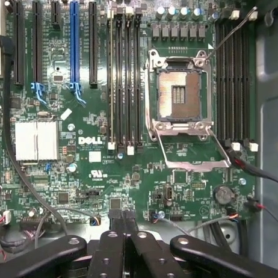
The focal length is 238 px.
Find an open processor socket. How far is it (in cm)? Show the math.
Position in the image: (179, 94)
Opposite edges: (145, 117), (212, 104)
Span in pixels = √((212 - 145)² + (117 - 104)²) = 68 px
Real span ≈ 7.8 cm
Distance from the camera = focal length × real span / span in pixels = 238 × 7.8 / 68 = 27.3 cm
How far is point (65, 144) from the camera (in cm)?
26.4
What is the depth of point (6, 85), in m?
0.249
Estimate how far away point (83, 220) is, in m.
0.265
